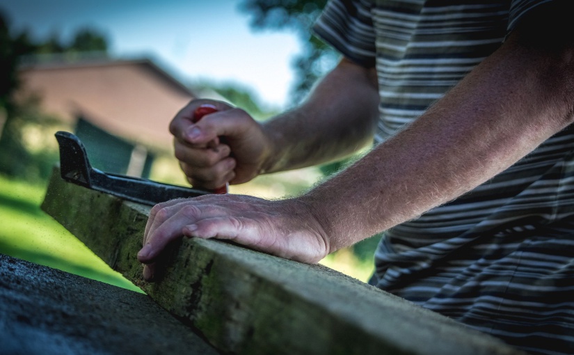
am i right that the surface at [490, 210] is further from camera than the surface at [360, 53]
no

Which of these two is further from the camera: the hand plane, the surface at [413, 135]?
the hand plane

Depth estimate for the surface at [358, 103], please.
around 46.8 inches

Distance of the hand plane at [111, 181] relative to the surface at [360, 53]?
around 19.6 inches

